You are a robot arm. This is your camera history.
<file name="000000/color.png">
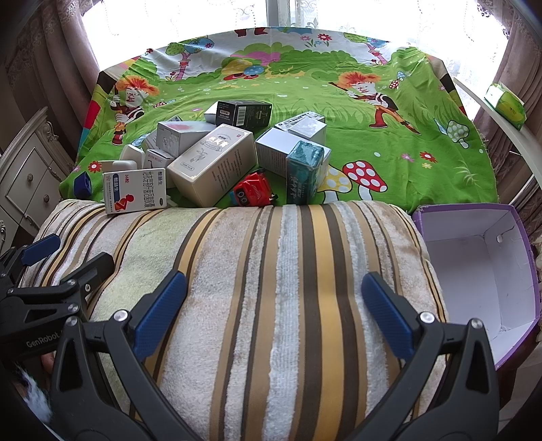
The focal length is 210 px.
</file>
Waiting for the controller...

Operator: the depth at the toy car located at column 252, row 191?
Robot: 0.193 metres.
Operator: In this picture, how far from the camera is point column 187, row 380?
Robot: 0.060 metres.
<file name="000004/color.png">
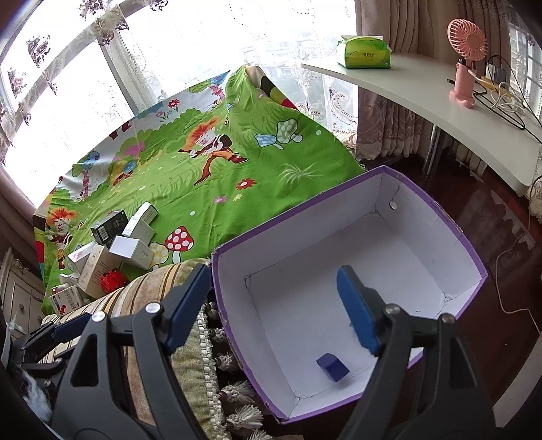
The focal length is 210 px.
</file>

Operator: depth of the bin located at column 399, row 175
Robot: 0.279 metres.
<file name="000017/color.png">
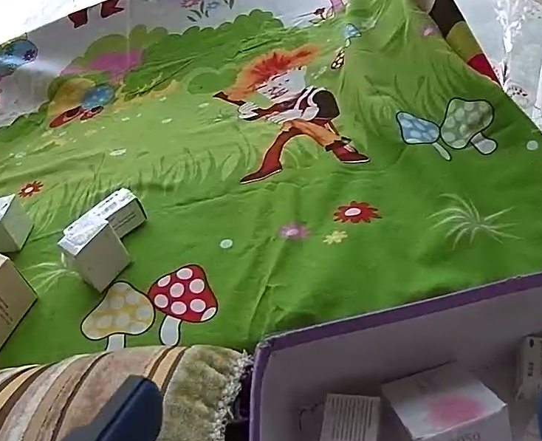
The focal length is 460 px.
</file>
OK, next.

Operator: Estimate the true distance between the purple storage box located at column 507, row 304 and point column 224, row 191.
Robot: 0.260 metres.
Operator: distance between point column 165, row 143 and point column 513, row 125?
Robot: 0.367 metres.
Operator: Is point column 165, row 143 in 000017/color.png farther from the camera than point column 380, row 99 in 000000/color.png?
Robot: Yep.
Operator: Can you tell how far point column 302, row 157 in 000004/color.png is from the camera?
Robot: 0.359 metres.
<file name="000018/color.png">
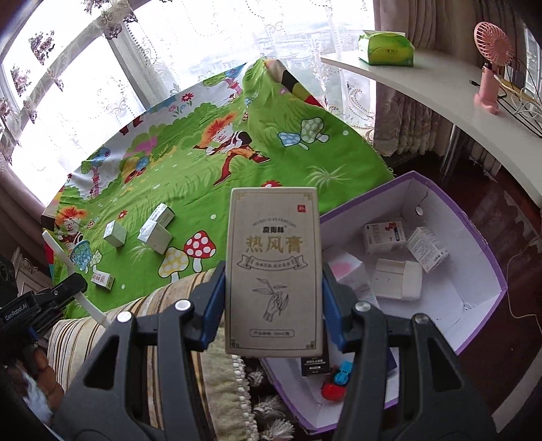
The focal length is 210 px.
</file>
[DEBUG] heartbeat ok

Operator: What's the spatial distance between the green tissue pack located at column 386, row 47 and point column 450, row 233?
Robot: 0.435 metres.
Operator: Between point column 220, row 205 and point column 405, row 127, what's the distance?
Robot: 0.979 metres.
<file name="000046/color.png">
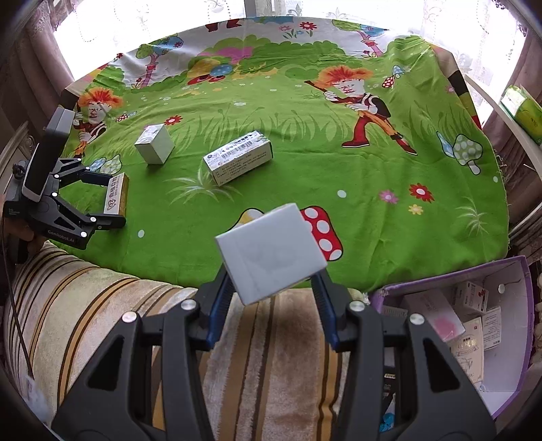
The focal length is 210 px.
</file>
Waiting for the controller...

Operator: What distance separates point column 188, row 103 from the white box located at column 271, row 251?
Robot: 0.387 metres.
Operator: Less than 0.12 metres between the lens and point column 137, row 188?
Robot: Nope.
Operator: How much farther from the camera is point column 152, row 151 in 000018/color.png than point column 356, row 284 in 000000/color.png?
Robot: 0.469 metres.
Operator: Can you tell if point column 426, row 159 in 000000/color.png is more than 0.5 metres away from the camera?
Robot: Nope.
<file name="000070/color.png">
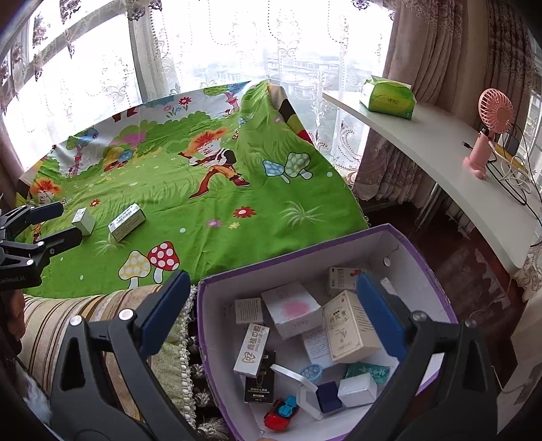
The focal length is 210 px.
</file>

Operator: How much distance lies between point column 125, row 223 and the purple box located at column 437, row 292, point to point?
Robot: 0.510 metres.
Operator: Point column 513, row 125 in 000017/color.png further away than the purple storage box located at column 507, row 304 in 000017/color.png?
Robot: Yep.
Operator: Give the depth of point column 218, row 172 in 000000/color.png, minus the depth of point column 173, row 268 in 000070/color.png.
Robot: -0.049 metres.
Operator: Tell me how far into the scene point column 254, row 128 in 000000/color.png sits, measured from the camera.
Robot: 0.317 metres.
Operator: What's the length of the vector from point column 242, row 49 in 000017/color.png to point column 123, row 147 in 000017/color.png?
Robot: 0.222 metres.
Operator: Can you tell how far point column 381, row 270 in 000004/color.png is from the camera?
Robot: 0.306 metres.
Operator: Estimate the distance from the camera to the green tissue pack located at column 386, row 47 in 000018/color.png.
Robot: 0.328 metres.
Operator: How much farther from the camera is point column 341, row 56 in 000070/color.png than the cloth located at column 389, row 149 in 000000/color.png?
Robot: 0.298 metres.
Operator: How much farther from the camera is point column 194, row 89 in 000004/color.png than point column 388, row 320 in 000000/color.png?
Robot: 0.535 metres.
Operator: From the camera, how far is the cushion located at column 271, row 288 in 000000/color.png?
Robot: 0.096 metres.
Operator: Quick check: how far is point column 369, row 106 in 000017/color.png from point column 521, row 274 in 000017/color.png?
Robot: 0.219 metres.
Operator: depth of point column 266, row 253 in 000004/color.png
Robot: 0.326 metres.
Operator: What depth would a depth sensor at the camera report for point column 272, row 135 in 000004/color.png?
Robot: 0.408 metres.
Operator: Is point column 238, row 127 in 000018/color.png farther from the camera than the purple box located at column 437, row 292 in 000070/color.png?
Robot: Yep.
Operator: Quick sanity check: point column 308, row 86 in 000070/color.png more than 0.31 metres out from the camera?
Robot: Yep.
